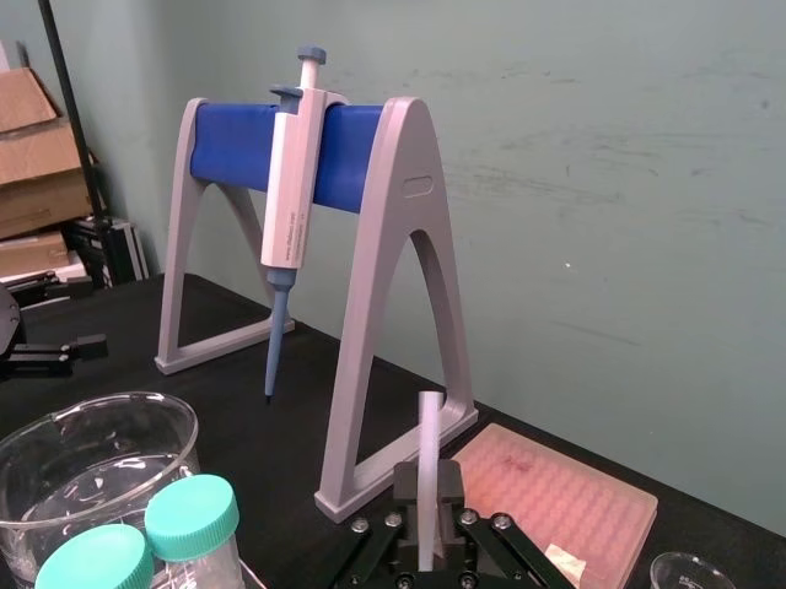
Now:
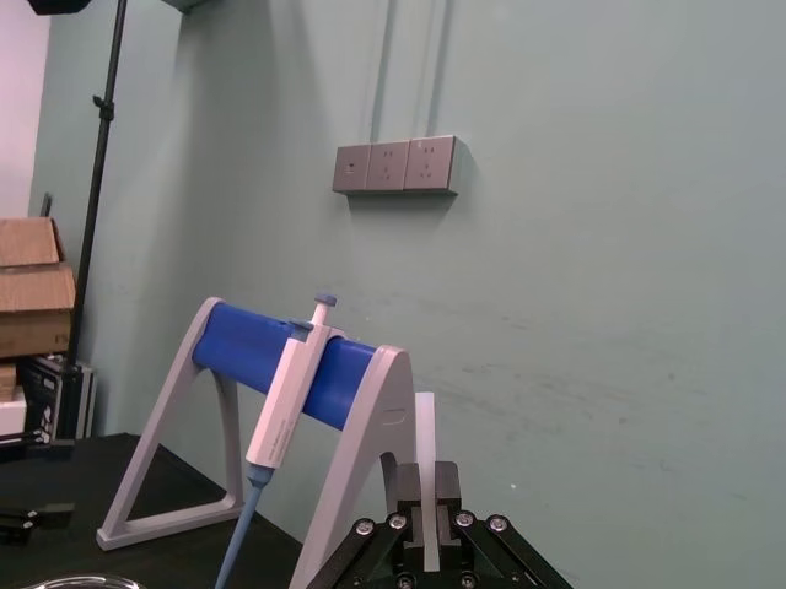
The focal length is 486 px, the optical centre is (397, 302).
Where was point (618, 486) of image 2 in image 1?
[688, 247]
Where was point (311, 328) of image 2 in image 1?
[300, 94]
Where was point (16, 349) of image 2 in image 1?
[53, 215]
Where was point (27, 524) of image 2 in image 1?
[63, 357]
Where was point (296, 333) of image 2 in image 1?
[283, 104]
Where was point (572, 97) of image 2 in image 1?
out of view
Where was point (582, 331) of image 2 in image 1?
[647, 69]
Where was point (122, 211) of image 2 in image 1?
[98, 44]
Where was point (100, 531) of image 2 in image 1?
[157, 359]
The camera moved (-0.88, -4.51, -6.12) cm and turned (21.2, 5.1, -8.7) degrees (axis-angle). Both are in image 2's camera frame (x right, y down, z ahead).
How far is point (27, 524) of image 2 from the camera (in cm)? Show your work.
Match in image 1: (63, 357)
Lens distortion: small
Corrected for the turn = (63, 357) rotated by (-21.2, -5.1, 8.7) degrees = (-66, 500)
Disparity in x = -66 - 27 = -93 px
Pixels from centre = -66 - 397 = -463 px
Depth = (focal length * move right - pixels from centre * move ahead) / disparity = (486 * (-0.88) - (-463) * (-6.12)) / (-93) = (-427.68 - 2833.56) / (-93) = -3261.24 / (-93) = 35.1 cm
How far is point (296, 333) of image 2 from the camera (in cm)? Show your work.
Match in image 1: (283, 104)
Lens distortion: small
Corrected for the turn = (283, 104) rotated by (-21.2, -5.1, 8.7) degrees = (264, 274)
Disparity in y = 274 - 333 = -59 px
Pixels from centre = 274 - 302 = -28 px
Depth = (focal length * move down - pixels from centre * move ahead) / disparity = (486 * (-4.51) - (-28) * (-6.12)) / (-59) = (-2191.86 - 171.36) / (-59) = -2363.22 / (-59) = 40.1 cm
